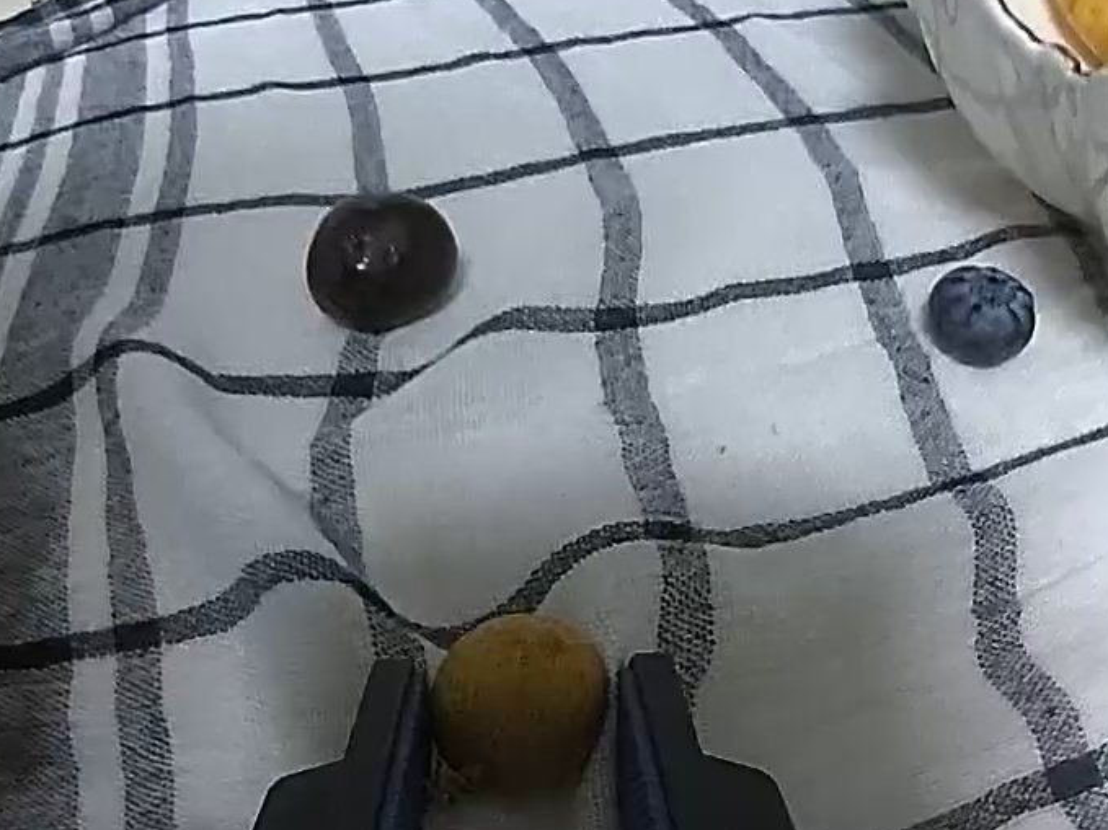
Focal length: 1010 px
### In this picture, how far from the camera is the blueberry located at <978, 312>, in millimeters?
172

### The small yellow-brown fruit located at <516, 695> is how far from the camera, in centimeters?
12.1

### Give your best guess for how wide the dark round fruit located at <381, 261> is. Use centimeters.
3.0

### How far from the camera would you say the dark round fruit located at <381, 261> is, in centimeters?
19.1

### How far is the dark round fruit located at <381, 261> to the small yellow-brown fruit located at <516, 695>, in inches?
3.9

